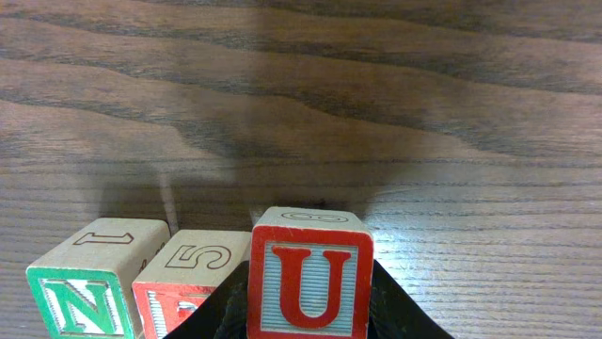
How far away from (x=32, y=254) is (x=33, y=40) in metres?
0.087

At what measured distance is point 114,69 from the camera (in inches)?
3.87

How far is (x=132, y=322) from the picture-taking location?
0.313ft

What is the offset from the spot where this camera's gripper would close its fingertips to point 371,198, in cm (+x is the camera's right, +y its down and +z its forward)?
(2.4, -2.4, 1.0)

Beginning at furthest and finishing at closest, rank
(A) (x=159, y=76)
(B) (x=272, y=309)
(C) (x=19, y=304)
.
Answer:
(C) (x=19, y=304) > (A) (x=159, y=76) > (B) (x=272, y=309)

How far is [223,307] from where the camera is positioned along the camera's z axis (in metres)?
0.065

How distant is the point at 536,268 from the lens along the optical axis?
0.109m

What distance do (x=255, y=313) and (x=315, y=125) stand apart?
0.057 metres

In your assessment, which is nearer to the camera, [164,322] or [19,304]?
[164,322]

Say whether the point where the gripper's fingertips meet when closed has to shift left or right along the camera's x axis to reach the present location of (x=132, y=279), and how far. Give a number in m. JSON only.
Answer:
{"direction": "left", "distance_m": 0.053}

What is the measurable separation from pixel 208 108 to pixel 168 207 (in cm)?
4.1

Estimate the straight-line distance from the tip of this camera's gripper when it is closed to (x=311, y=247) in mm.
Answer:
26

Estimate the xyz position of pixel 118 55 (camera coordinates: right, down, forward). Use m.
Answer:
(-0.059, -0.036, 0.097)

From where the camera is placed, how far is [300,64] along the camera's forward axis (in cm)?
9.3

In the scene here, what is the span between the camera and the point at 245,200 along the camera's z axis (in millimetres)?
110

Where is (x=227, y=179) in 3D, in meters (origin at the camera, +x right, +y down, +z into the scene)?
(-0.027, 0.003, 0.108)

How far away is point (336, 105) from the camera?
96mm

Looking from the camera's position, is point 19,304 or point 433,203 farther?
point 19,304

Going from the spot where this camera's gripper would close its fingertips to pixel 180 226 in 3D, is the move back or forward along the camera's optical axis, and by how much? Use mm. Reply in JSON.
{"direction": "forward", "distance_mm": 21}

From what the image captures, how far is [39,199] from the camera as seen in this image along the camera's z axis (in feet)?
0.386

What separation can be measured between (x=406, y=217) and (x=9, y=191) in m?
0.151

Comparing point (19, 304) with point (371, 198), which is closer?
point (371, 198)

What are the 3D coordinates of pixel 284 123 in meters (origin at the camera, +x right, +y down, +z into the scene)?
(-0.006, -0.015, 0.099)

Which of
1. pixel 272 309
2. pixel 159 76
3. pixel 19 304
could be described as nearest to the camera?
pixel 272 309

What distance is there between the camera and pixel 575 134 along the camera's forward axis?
0.093 metres

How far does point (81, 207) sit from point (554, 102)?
167mm

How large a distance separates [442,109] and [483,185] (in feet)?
0.099
